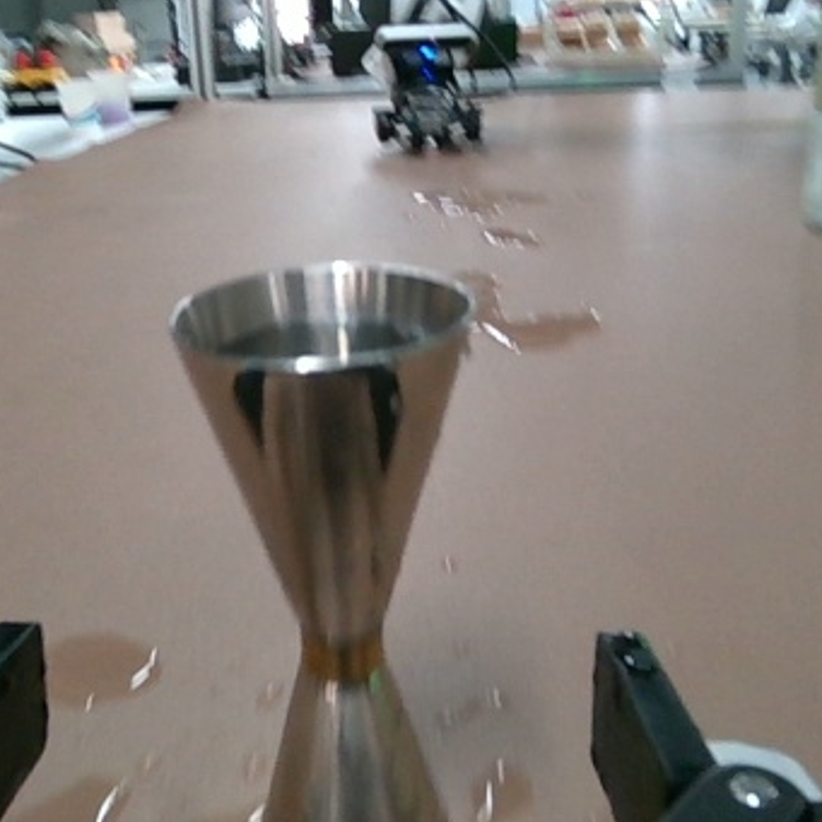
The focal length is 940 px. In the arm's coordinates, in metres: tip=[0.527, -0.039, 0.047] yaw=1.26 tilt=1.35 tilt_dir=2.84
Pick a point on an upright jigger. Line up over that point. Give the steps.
Upright jigger: pixel (324, 461)
Spot straight below the gripper: (320, 676)
Gap right in the image ≈ 0.005 m
Gap up in the image ≈ -0.013 m, after correcting for the viewing angle (in raw pixels, the point is above the landing spot)
Image right, in the arm's axes = (cos(yaw), sin(yaw)) = (cos(1.26), sin(1.26)) = (0.306, 0.952)
Image up, in the arm's axes = (-sin(yaw), cos(yaw)) = (-0.952, 0.306)
Move = gap right × image right + gap up × image up = 0.005 × (0.306, 0.952) + (-0.013) × (-0.952, 0.306) = (0.014, 0.001) m
Goal = tip + move = (0.527, -0.039) + (0.014, 0.001) = (0.541, -0.038) m
Length of the move = √(0.014² + 0.001²) = 0.014 m
Lined up before moving (within 0.02 m)? 0.014 < 0.02, so yes
